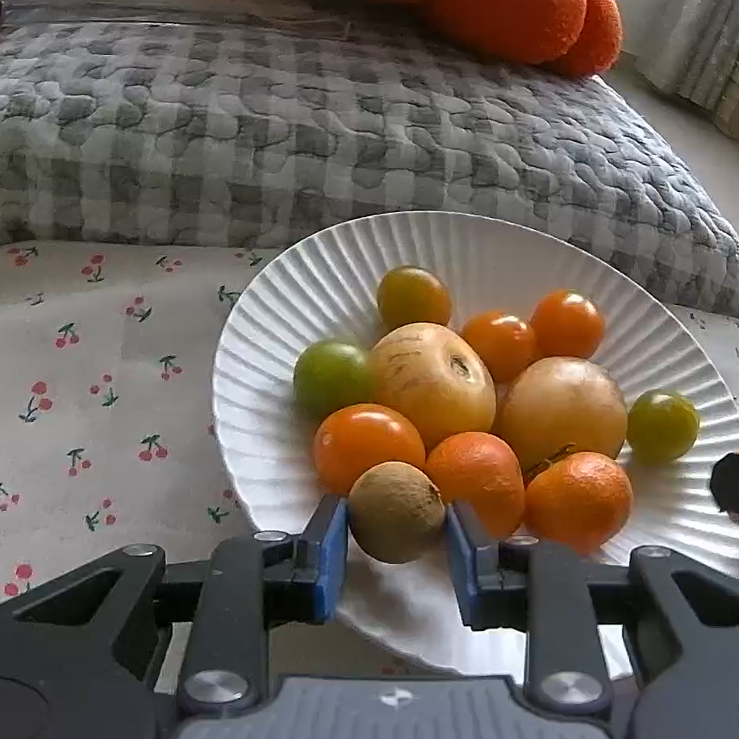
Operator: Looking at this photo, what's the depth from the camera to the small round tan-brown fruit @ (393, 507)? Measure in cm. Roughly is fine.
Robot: 14 cm from the camera.
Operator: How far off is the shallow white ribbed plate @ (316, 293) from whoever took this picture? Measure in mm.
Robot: 237 mm.
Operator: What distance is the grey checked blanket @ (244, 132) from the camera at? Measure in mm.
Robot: Around 271 mm.
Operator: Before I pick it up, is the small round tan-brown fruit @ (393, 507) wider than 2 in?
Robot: No
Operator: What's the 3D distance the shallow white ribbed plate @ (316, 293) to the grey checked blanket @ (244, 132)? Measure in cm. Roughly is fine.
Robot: It comes to 10 cm.
